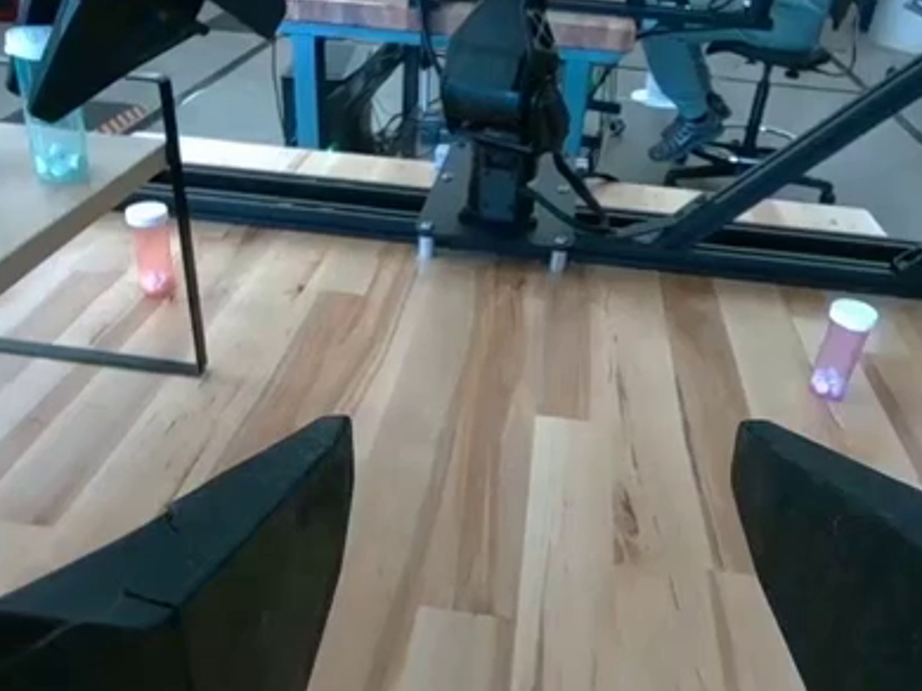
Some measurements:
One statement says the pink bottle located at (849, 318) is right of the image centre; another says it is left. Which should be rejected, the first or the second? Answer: the second
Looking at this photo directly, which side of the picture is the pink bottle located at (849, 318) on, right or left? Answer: right
